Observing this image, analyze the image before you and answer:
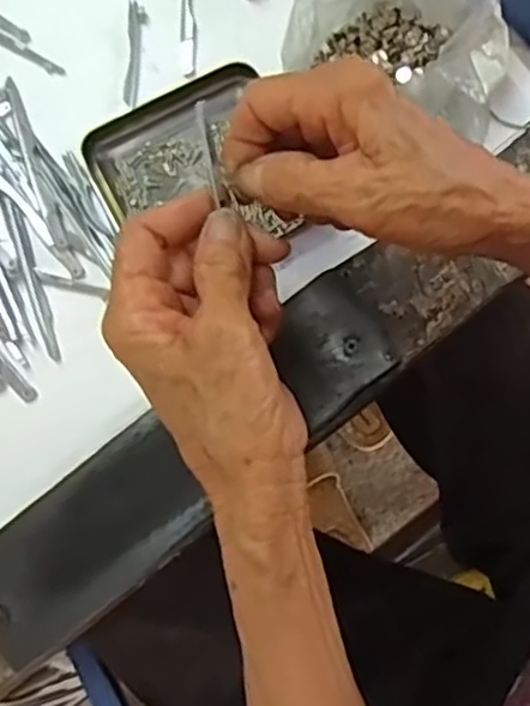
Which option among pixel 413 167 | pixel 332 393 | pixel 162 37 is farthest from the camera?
pixel 162 37

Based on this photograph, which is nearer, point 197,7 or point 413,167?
point 413,167

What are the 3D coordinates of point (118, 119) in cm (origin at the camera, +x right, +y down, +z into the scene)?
(-7.4, -12.0, 38.7)

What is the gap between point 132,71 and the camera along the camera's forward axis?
395mm

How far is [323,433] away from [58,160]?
192 mm

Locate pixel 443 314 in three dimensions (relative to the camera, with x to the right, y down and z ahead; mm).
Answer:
(87, -19, 354)

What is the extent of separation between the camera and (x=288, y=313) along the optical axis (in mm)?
349

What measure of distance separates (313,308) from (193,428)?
0.371ft

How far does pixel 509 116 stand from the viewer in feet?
1.21

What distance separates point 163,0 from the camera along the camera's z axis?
40.3 cm

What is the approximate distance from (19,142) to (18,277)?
74mm

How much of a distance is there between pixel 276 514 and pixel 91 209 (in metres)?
0.19

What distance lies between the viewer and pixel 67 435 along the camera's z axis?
353 mm

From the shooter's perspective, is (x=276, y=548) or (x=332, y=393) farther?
(x=332, y=393)

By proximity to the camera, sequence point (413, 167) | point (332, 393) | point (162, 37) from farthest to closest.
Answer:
point (162, 37) > point (332, 393) > point (413, 167)

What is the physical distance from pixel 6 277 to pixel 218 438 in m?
0.17

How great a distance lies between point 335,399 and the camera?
0.34 metres

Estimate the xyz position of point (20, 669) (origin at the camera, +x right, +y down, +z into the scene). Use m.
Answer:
(-0.101, 0.132, 0.327)

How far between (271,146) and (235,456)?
0.391 feet

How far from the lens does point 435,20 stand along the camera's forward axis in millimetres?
371

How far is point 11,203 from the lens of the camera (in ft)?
1.24

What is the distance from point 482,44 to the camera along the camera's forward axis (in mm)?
352
